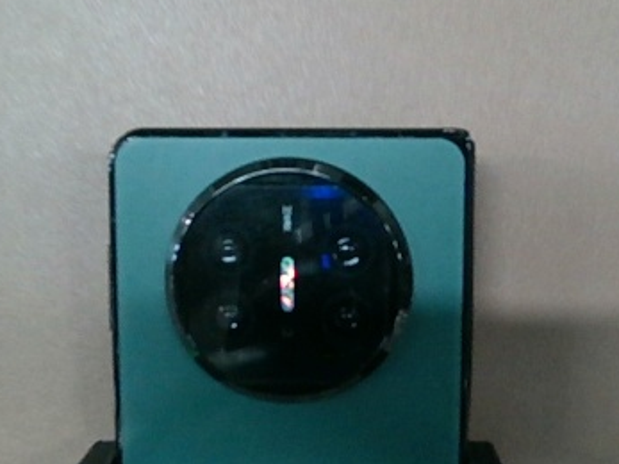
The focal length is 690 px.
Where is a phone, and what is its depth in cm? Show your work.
Location: (291, 266)
Endpoints: (116, 379), (468, 379)
Size in pixels = 468 − 116 = 352 px
Actual size ≈ 6.8 cm
Distance from the camera = focal length × actual size ÷ size in pixels = 690 × 6.8 ÷ 352 = 13.3 cm
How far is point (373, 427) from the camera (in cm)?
13.3
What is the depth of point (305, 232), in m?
0.13
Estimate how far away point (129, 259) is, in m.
0.13
